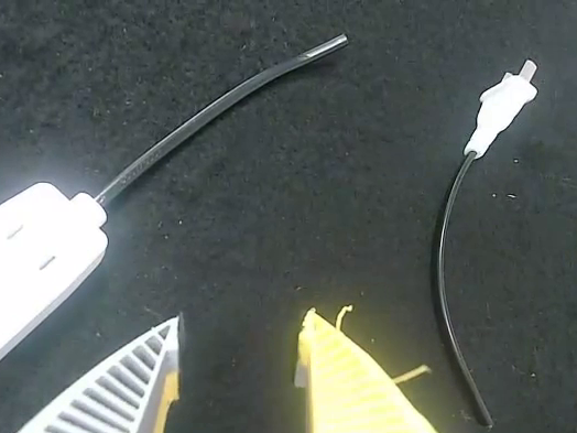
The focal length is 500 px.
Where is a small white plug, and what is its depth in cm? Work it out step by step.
Location: (503, 99)
Edges: (483, 93), (512, 120)
Apparent size = sqrt((512 - 483)**2 + (120 - 93)**2) = 40 px
Real size ~ 1.9 cm
Distance = focal length * real size / apparent size = 500 * 1.9 / 40 = 23.8 cm
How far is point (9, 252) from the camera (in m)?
0.130
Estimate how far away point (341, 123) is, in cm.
20.7
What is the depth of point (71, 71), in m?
0.163
